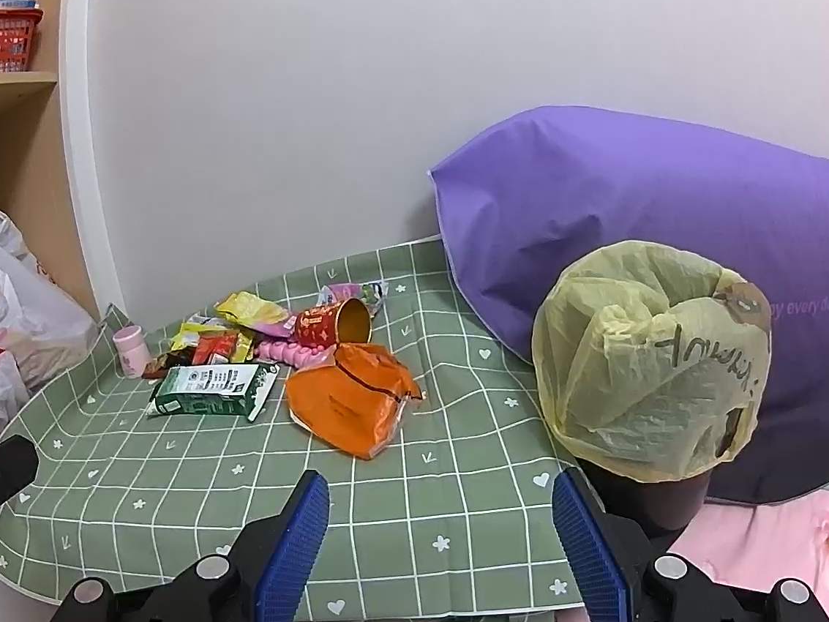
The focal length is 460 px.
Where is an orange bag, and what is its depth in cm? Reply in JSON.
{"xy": [351, 400], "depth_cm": 46.1}
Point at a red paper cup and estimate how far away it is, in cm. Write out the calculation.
Pixel: (343, 321)
Endpoints: (294, 328), (369, 319)
Span in the image = sqrt((369 - 294)^2 + (328 - 319)^2) = 76 px
Physical span: about 9.7 cm
Distance = focal length * physical span / span in the image = 460 * 9.7 / 76 = 58.7 cm
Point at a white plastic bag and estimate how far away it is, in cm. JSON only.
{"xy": [50, 331], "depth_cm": 41.6}
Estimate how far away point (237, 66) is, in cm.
48.2
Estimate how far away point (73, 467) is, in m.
0.394
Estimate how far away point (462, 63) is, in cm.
52.3
